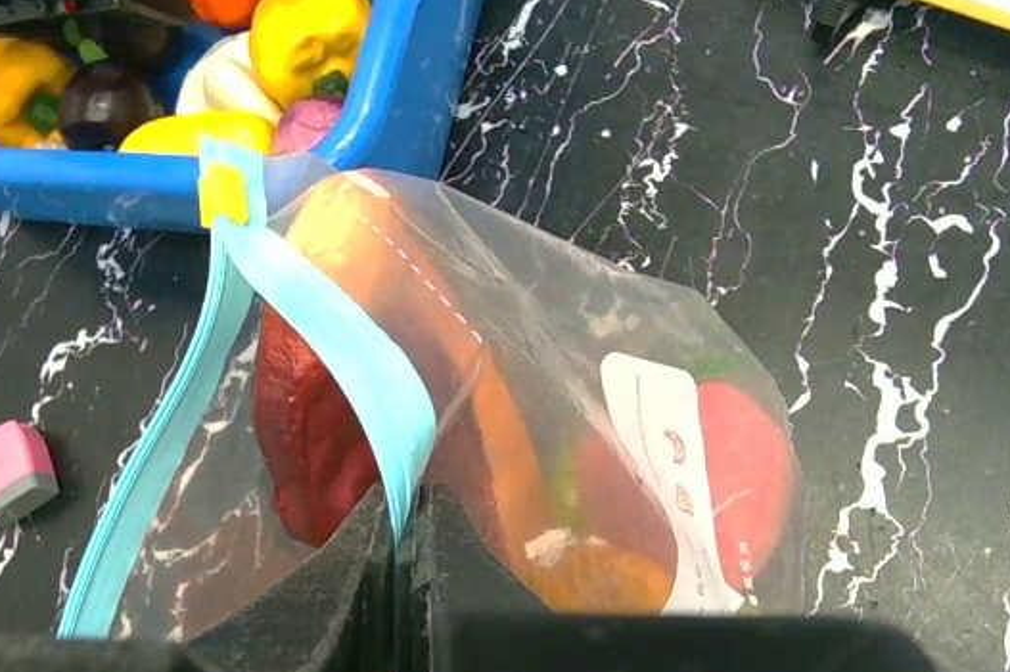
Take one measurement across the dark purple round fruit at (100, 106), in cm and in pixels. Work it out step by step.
Real size ≈ 5.8 cm
Edges: (62, 133), (142, 77)
Apparent size = √((142 - 62)² + (133 - 77)²) = 98 px
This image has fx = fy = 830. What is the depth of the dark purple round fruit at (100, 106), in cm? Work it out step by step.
Depth = focal length × real size / apparent size = 830 × 5.8 / 98 = 49.1 cm
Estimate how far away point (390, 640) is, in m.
0.125
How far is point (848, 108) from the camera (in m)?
0.381
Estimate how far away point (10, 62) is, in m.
0.500
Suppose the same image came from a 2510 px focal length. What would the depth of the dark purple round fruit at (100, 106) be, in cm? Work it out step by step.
Depth = focal length × real size / apparent size = 2510 × 5.8 / 98 = 148.6 cm
